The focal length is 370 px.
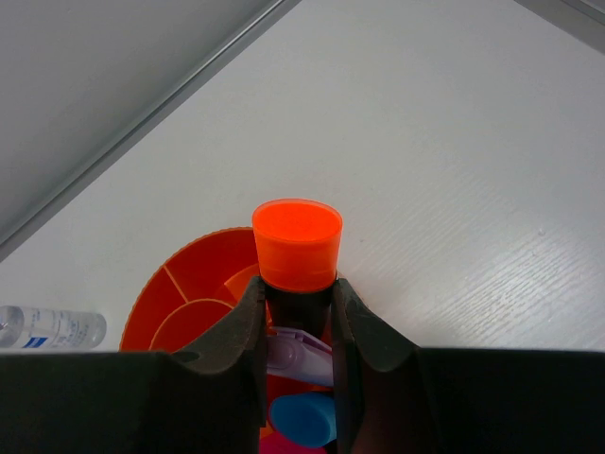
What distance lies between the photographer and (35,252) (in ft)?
1.336

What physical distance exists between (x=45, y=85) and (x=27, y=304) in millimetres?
227

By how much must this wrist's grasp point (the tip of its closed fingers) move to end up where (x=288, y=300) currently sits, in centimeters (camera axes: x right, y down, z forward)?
(-0.4, 0.1, -1.9)

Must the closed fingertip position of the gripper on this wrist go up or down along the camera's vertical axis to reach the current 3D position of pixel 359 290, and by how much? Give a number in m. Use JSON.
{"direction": "down", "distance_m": 0.022}

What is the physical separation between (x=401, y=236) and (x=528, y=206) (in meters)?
0.089

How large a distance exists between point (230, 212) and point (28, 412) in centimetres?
30.9

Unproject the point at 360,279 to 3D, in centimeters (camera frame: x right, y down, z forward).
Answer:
(4.0, 3.7, 27.9)

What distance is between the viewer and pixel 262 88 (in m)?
0.365

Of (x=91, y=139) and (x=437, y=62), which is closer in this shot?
(x=437, y=62)

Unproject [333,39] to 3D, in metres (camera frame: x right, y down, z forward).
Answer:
(0.025, -0.182, 0.354)

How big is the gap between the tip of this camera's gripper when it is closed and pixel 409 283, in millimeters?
141

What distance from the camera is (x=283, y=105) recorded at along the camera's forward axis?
351mm

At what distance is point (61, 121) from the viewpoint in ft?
1.339

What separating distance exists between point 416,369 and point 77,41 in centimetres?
44.5

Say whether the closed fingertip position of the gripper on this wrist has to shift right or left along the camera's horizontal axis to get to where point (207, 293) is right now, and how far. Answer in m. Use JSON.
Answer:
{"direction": "left", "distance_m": 0.057}

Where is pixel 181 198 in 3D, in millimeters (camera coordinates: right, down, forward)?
(-122, -31, 360)

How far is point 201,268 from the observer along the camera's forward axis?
0.220 m

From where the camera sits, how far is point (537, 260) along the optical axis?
0.801ft

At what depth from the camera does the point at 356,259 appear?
0.284 metres

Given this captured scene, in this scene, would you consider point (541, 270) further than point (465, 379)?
Yes

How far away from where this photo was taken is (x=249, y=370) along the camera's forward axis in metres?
0.078

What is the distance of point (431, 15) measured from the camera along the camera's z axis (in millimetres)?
325

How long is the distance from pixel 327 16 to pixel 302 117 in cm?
11.4

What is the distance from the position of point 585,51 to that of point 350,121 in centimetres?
18.0

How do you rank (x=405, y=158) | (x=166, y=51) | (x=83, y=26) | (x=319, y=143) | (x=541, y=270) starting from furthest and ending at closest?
(x=166, y=51), (x=83, y=26), (x=319, y=143), (x=405, y=158), (x=541, y=270)

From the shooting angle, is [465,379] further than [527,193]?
No

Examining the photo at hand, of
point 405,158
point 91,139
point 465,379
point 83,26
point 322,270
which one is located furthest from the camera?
point 91,139
